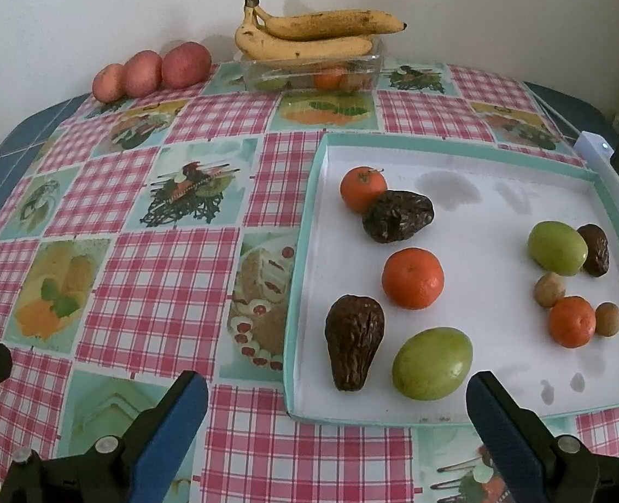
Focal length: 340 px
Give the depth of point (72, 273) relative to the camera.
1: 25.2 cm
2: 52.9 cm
1
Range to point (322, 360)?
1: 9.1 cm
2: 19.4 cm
2
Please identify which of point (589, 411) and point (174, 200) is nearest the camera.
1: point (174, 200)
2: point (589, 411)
2
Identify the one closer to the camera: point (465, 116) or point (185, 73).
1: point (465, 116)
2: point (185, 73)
1
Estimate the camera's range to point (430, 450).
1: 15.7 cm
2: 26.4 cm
1
